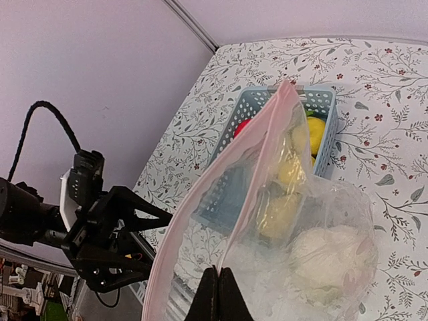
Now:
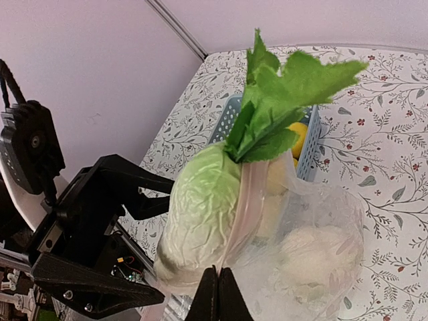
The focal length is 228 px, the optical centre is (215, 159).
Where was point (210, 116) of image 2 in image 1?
[222, 110]
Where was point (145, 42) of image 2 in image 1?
[154, 34]
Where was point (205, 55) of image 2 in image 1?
[216, 47]
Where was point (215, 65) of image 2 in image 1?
[226, 57]
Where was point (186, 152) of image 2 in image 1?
[197, 146]
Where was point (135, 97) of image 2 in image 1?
[144, 90]
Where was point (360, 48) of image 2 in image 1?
[376, 41]
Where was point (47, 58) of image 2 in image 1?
[53, 52]
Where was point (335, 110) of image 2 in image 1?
[351, 104]
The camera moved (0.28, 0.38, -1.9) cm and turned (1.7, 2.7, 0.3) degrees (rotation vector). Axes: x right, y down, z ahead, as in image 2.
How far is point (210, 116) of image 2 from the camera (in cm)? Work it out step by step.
Same point in image 1: (222, 110)
Lens distortion: small
With the camera's turn undone = (222, 110) rotated by (-1.7, -2.7, -0.3) degrees = (211, 117)
Parallax in x = 211 − 210 = 1 px, too small to triangulate
Estimated depth ≈ 65.0 cm
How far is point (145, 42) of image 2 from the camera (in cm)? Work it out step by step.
Same point in image 1: (154, 34)
Lens distortion: too large to triangulate
Estimated depth ≈ 71.3 cm
